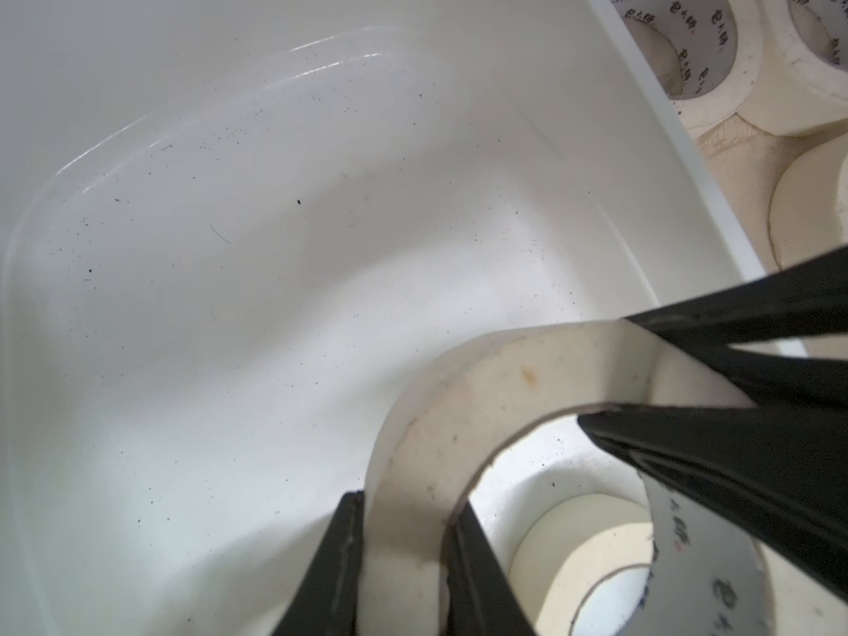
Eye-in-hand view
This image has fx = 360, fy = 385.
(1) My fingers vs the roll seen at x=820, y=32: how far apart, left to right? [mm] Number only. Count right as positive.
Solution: 285
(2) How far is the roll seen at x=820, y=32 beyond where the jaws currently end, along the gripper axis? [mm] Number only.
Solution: 236
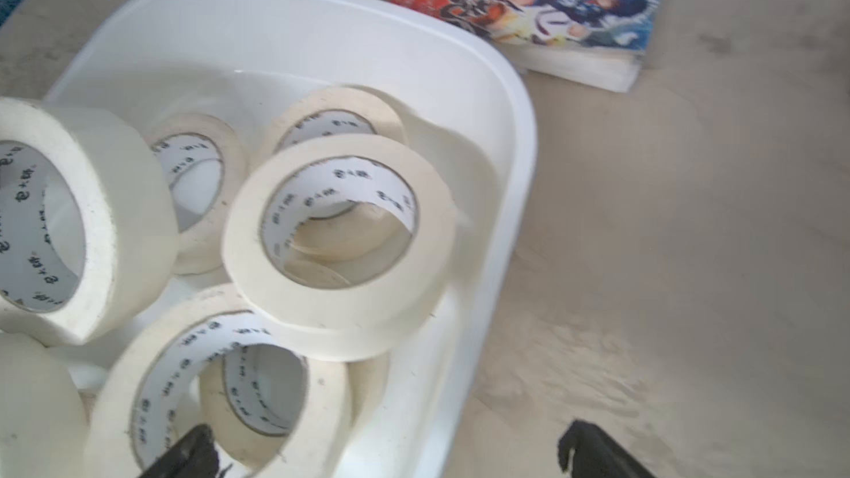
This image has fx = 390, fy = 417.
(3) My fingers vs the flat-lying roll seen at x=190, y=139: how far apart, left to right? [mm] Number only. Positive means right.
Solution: -172
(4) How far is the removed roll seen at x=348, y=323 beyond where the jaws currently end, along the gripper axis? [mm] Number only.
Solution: 74
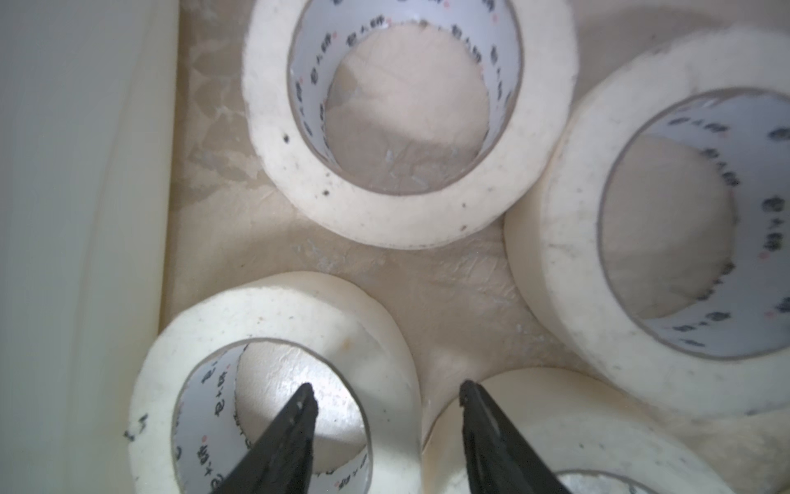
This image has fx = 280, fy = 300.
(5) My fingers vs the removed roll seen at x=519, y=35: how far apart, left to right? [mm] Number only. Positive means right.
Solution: 42
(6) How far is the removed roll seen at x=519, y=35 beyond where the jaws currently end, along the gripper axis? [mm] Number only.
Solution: 49
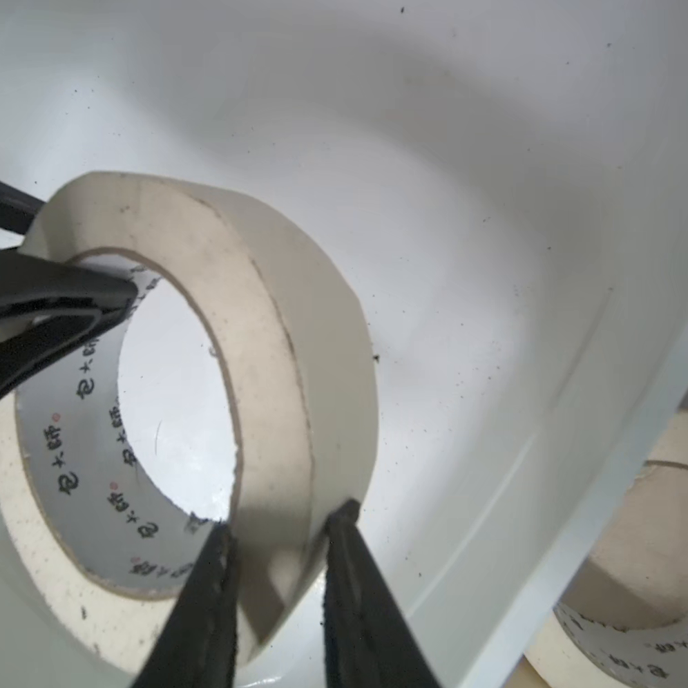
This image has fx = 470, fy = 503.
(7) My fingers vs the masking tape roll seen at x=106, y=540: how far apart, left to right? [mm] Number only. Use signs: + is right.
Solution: -49
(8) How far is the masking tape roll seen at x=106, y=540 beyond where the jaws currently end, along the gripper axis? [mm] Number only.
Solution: 22
